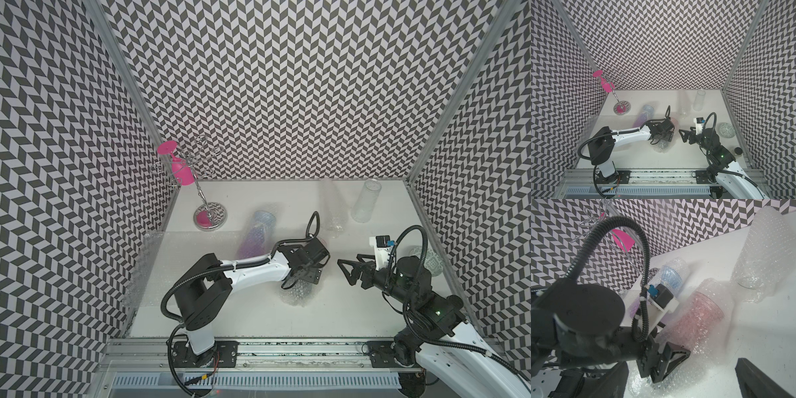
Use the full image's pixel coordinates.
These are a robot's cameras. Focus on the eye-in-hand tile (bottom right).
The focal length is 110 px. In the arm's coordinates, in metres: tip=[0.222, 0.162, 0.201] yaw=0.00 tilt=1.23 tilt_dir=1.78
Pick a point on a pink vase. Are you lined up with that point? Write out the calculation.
Pink vase: at (702, 317)
Going straight down, the gripper lands at: (720, 387)
Gap right in the image ~ 0.007 m (as if seen from straight overhead; perspective puts the point's pixel left of the landing spot)
Gap up in the image ~ 0.107 m
Image right, in the arm's axes = (cos(yaw), sin(yaw)) = (cos(0.00), sin(0.00)) = (1.000, 0.000)
Image up, in the arm's axes = (-sin(yaw), cos(yaw)) = (0.000, 1.000)
Move = gap right * image right + gap up * image up = 0.007 * (1.000, 0.000) + 0.107 * (0.000, 1.000) = (0.007, 0.107) m
New position = tip + move = (0.222, 0.162) + (0.007, 0.107) = (0.229, 0.269) m
Length of the move = sqrt(0.007**2 + 0.107**2) = 0.107 m
Lined up (within 0.02 m)? 0.107 >= 0.02, so no
